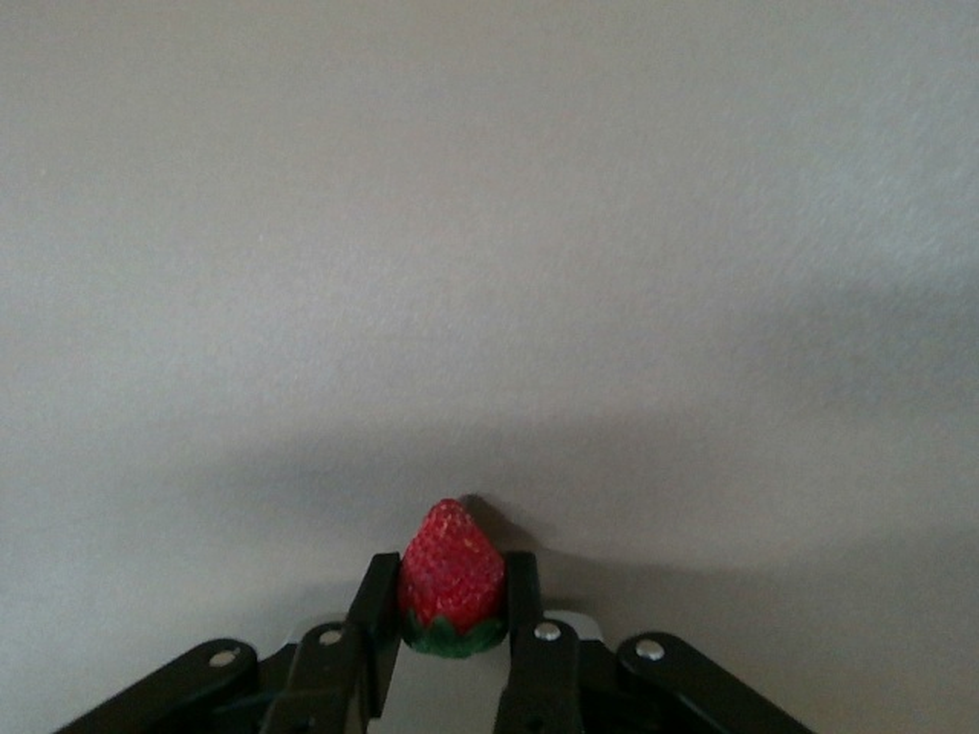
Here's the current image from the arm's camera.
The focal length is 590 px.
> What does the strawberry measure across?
26 millimetres
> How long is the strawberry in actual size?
38 millimetres
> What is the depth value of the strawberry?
143 millimetres
